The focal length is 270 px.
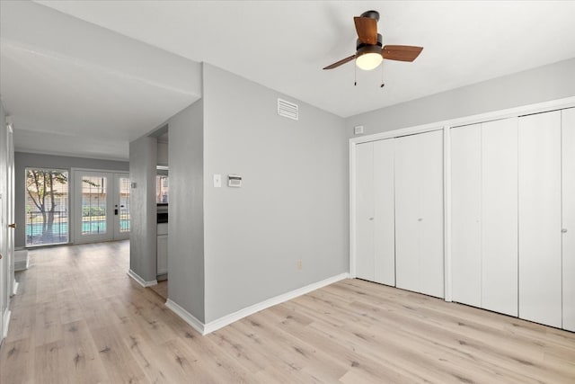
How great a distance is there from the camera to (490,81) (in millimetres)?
3088

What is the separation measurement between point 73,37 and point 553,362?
176 inches

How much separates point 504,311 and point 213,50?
162 inches

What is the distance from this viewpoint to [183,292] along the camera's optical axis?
2975 millimetres

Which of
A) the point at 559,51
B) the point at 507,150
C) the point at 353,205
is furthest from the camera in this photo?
the point at 353,205

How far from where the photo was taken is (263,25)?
214 centimetres

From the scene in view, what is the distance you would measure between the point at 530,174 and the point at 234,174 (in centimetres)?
317

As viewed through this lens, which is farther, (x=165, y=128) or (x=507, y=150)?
(x=165, y=128)

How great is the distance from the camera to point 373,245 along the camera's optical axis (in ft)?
13.6

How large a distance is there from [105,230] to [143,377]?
7516mm

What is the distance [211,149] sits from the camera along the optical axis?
8.90 feet

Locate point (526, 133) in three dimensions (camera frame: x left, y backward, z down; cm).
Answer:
(-259, -290, -63)

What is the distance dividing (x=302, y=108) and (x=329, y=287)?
2586mm

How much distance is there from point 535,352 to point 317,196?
2.67 metres

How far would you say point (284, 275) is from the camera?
3420 millimetres

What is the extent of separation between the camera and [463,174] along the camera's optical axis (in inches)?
130

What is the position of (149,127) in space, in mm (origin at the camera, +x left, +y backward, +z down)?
(1876, -3646, -880)

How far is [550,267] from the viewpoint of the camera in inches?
108

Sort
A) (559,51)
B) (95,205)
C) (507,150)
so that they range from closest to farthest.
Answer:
(559,51) < (507,150) < (95,205)

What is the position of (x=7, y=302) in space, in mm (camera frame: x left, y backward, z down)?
(3037, -2908, 1199)

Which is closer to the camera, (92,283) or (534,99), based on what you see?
(534,99)

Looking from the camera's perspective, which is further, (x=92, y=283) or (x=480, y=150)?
(x=92, y=283)

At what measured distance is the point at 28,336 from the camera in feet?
8.29
